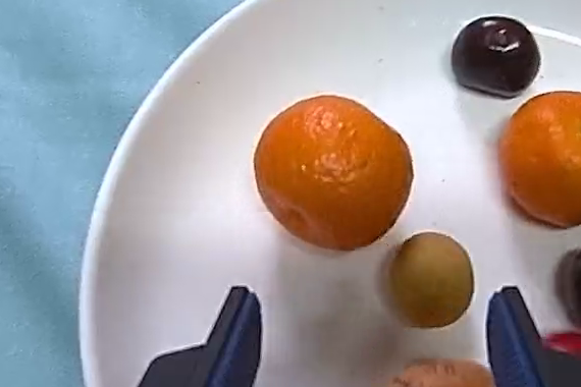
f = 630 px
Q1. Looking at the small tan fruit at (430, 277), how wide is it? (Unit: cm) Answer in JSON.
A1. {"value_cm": 2.5}

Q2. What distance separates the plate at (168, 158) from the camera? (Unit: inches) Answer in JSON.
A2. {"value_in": 7.4}

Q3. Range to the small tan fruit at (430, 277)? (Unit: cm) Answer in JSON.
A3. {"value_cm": 17.3}

